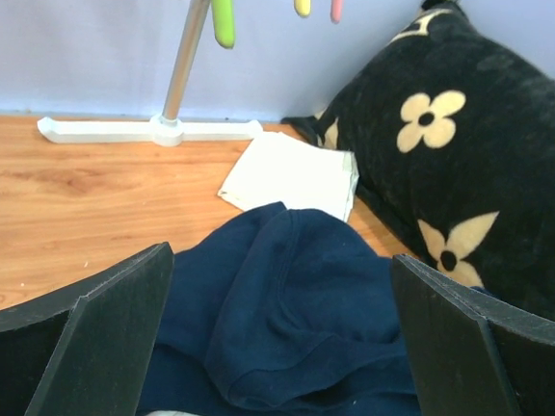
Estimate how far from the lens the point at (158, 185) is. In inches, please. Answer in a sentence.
The point at (158, 185) lies at roughly 22 in from the camera.
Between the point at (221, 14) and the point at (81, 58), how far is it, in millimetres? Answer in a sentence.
The Euclidean distance from the point at (81, 58) to the point at (221, 14) measures 421 mm.
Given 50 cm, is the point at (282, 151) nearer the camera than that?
No
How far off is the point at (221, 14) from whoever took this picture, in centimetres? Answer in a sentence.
In camera coordinates, the point at (221, 14) has a depth of 27 cm.
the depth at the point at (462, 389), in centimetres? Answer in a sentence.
The range from the camera to the point at (462, 389) is 9 cm.
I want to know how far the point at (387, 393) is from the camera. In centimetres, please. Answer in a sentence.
In camera coordinates, the point at (387, 393) has a depth of 23 cm.
